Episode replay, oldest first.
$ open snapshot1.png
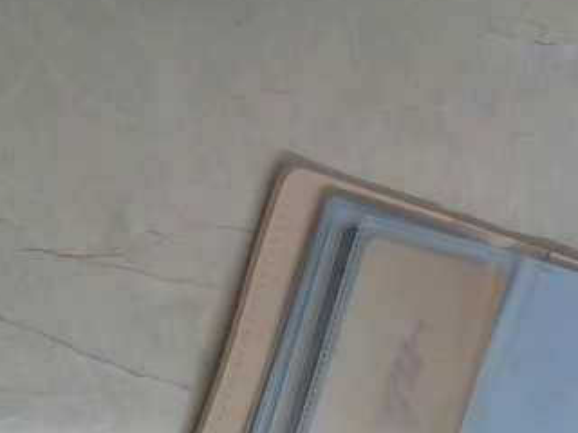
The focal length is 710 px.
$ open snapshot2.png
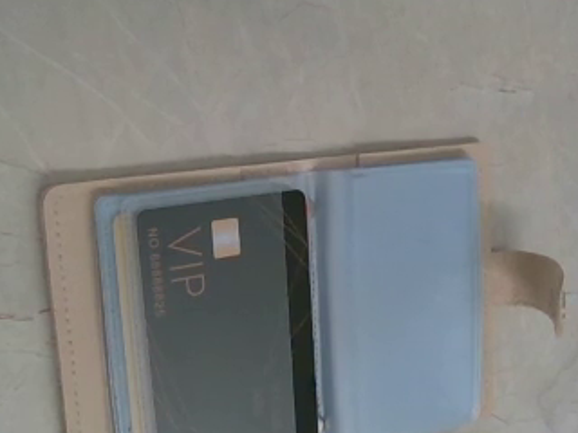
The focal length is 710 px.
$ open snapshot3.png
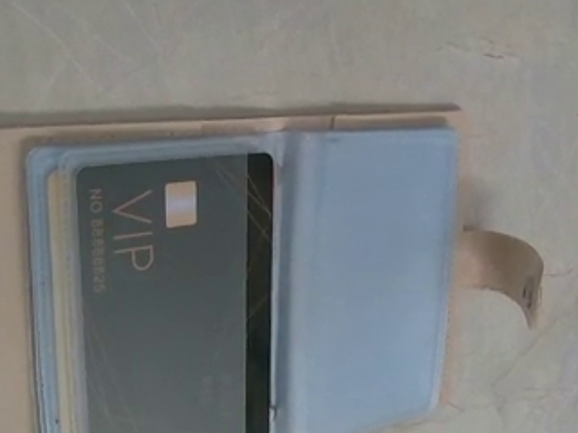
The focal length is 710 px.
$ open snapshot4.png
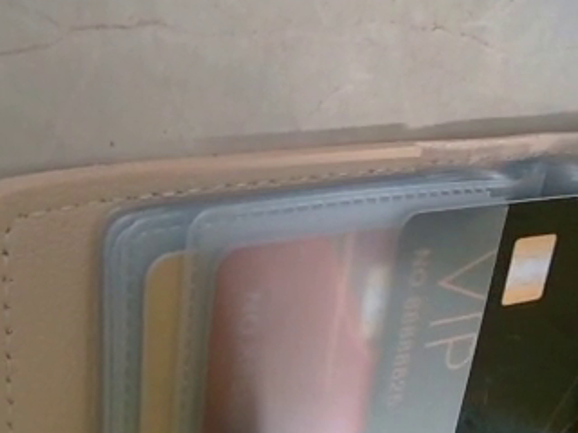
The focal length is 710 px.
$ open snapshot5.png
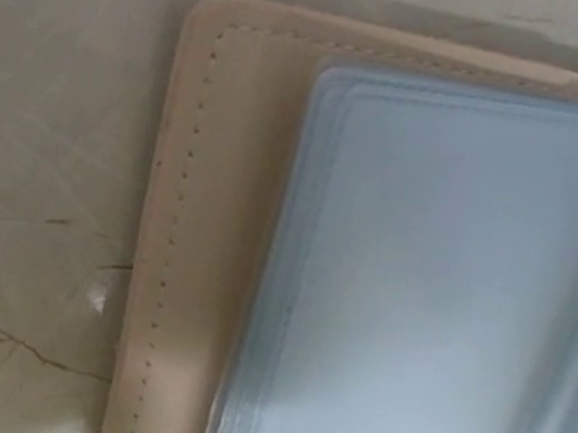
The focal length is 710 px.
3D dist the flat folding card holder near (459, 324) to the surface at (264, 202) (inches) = 1.7
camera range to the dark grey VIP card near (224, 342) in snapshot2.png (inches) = 8.1
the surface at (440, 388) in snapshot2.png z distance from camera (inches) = 9.9
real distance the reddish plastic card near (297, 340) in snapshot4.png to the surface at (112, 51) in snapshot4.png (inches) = 1.7
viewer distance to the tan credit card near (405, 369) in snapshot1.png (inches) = 7.8
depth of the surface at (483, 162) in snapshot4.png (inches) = 4.2
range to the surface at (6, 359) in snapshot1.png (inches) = 6.0
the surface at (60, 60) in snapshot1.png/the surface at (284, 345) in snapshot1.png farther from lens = surface at (284, 345) in snapshot1.png
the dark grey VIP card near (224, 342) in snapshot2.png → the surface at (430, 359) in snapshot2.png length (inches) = 3.2
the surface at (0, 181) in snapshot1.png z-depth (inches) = 5.7
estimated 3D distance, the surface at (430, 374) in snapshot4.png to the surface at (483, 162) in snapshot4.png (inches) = 1.3
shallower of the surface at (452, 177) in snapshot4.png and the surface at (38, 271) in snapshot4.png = surface at (38, 271) in snapshot4.png
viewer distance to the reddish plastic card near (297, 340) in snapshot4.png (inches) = 3.6
